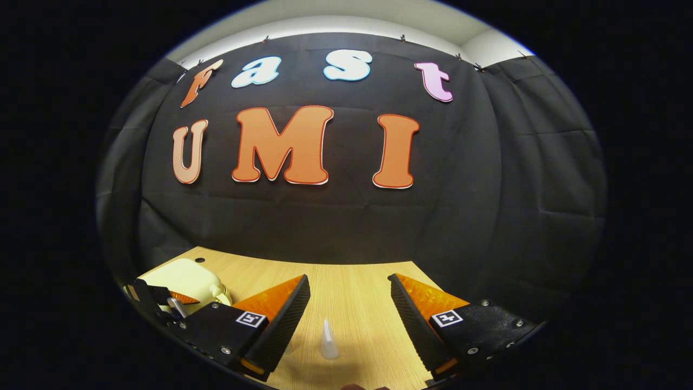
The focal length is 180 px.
estimated depth of the surface at (407, 274): 620 millimetres
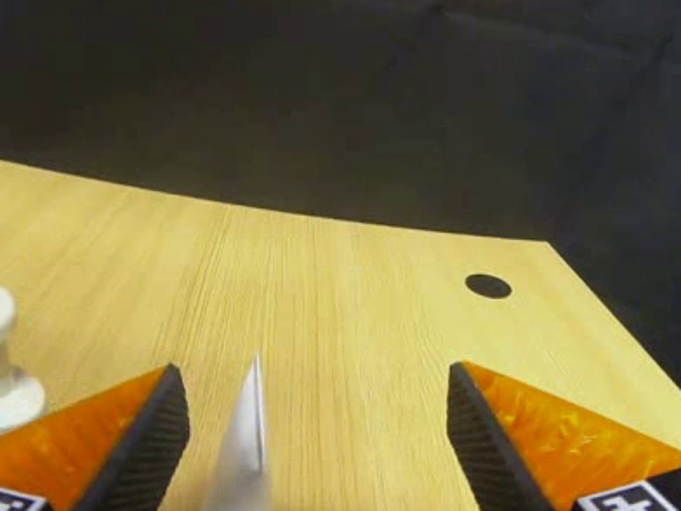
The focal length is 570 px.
estimated depth of the surface at (629, 233): 717 millimetres
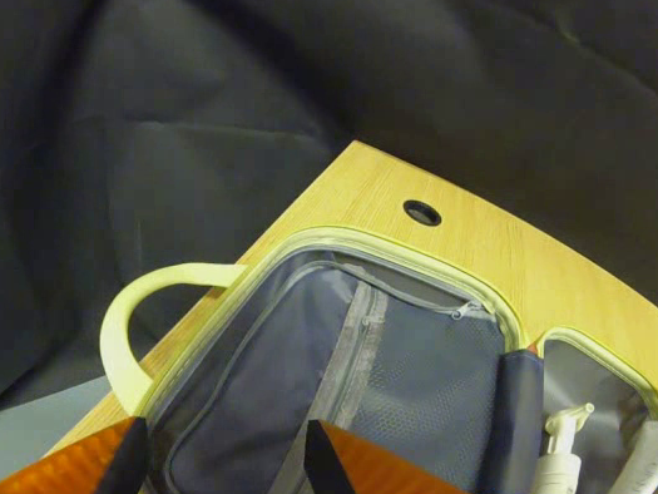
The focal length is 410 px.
estimated depth of the surface at (449, 409): 265 millimetres
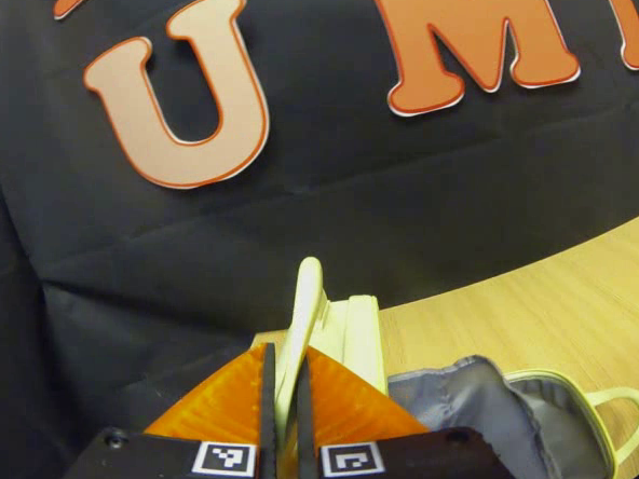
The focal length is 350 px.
estimated depth of the surface at (216, 55): 456 millimetres
